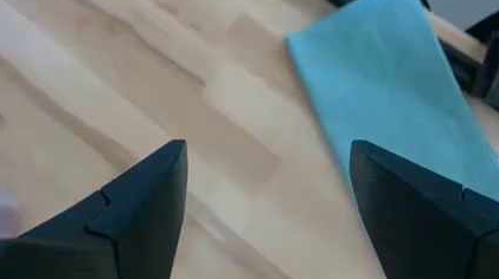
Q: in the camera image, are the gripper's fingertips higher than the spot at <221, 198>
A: Yes
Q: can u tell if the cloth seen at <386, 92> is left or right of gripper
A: Right
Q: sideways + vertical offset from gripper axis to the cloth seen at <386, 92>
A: Right by 11cm, down by 6cm
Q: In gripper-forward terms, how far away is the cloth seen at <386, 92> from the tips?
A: 22cm
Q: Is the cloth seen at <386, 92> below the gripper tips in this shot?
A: No
